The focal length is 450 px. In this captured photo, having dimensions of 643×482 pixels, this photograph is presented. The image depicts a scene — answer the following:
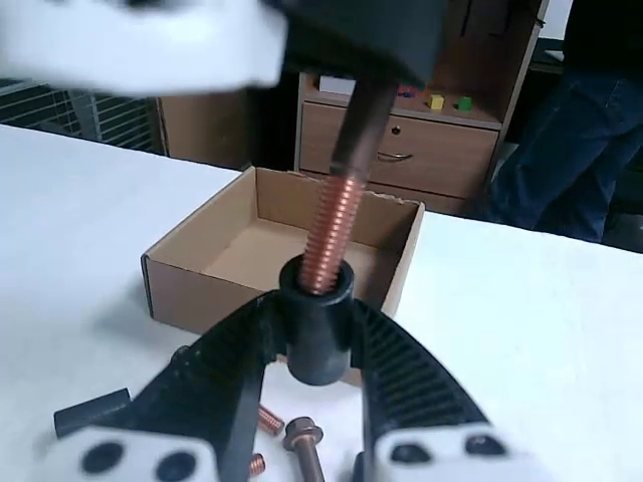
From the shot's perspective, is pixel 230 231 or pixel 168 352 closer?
pixel 168 352

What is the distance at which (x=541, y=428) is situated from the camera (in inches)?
9.94

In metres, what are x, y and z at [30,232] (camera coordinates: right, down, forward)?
(-0.243, -0.007, 0.369)

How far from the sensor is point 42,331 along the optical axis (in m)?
0.280

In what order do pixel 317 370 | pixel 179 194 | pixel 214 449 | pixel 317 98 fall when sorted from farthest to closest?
1. pixel 317 98
2. pixel 179 194
3. pixel 317 370
4. pixel 214 449

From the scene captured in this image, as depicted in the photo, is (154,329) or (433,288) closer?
(154,329)

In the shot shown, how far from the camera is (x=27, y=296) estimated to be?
1.003 ft

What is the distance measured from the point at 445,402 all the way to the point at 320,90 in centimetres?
110.2

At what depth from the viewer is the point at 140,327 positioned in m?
0.291

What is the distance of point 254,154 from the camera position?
145.6 cm

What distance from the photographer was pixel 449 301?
34.0 cm

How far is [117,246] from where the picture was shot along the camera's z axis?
14.27 inches

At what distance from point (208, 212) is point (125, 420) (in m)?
0.268

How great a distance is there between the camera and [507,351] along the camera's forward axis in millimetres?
300

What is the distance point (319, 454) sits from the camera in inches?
9.01

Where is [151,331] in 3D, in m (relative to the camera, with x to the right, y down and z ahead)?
(-0.114, 0.057, 0.288)

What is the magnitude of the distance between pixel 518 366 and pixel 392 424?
239 mm

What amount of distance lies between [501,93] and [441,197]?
0.290 metres

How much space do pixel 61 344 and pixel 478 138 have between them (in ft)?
3.188

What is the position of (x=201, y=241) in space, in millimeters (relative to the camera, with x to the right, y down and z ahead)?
(-97, 0, 341)

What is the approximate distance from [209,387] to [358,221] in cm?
30.4

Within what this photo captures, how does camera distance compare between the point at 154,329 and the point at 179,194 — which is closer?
the point at 154,329

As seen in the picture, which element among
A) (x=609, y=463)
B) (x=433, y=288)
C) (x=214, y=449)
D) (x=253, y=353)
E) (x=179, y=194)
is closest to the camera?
(x=214, y=449)
